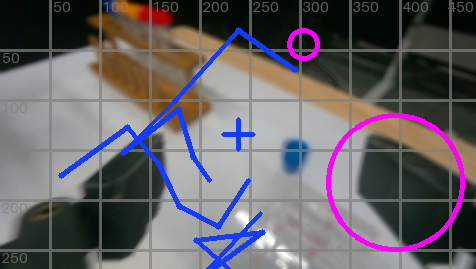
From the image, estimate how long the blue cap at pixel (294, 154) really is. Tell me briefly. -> Somewhere around 2.3 cm.
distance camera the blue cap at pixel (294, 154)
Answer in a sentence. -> The depth is 14.9 cm.
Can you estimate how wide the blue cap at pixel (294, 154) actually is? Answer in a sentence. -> My estimate is 1.5 cm.
